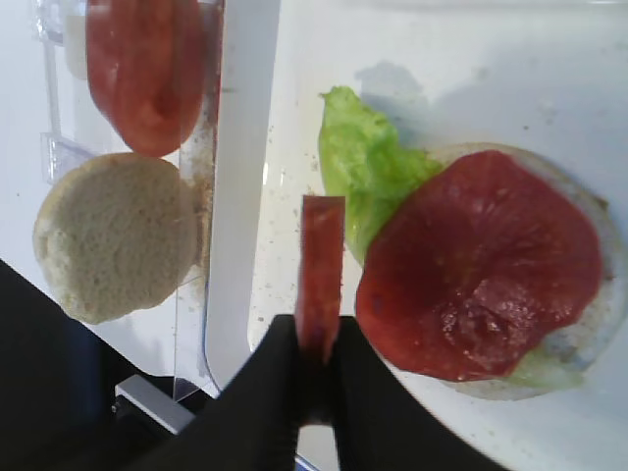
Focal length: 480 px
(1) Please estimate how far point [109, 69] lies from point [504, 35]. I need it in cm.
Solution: About 14 centimeters apart.
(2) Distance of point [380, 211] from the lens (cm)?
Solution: It's 17 centimeters away.
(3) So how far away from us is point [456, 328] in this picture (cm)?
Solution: Around 15 centimeters.
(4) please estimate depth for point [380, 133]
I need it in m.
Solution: 0.17 meters, roughly.
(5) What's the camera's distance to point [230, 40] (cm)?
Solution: It's about 20 centimeters away.
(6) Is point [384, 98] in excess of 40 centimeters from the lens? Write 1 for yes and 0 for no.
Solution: 0
